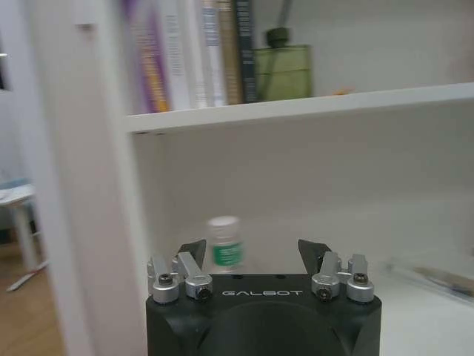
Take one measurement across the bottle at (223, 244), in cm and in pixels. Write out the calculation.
Physical size: about 3.8 cm
Opposite edges: (211, 246), (242, 243)
Size in the image = sqrt((242 - 211)^2 + (246 - 243)^2) = 31 px
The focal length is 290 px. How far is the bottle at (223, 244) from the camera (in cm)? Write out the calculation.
Distance from the camera = focal length * physical size / size in the image = 290 * 3.8 / 31 = 35.5 cm
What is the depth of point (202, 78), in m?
0.354
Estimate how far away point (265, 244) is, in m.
0.568
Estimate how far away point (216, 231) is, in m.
0.341
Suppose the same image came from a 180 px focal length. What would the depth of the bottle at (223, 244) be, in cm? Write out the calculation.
Distance from the camera = focal length * physical size / size in the image = 180 * 3.8 / 31 = 22.1 cm
